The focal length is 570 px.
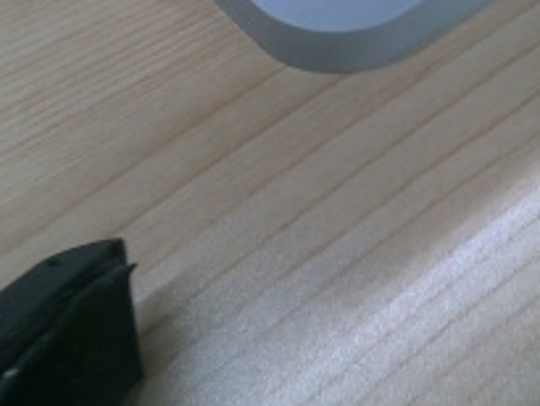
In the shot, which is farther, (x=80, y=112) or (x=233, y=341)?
(x=80, y=112)

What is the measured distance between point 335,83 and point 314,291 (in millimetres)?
47

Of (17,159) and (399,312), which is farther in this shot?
(17,159)

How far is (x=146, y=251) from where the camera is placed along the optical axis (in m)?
0.111

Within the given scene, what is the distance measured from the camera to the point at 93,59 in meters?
0.135

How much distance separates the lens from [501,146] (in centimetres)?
11.2

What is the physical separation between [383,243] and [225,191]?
0.033 metres

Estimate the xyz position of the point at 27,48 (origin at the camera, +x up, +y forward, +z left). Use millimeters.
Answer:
(35, 138, 54)

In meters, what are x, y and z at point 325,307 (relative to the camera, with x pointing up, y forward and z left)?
(-0.019, 0.101, -0.010)

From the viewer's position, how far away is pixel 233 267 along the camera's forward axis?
10.7 centimetres

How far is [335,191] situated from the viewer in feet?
0.366

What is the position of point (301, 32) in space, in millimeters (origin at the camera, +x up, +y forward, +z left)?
(35, 119, -7)

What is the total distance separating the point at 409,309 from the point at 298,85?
5.4cm

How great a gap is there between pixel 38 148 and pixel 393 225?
0.074 meters

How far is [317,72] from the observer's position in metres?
0.125

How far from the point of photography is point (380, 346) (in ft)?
0.316

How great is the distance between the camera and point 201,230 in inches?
4.38

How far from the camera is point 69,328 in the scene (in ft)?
0.236

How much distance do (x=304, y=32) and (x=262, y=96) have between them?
1.6 centimetres
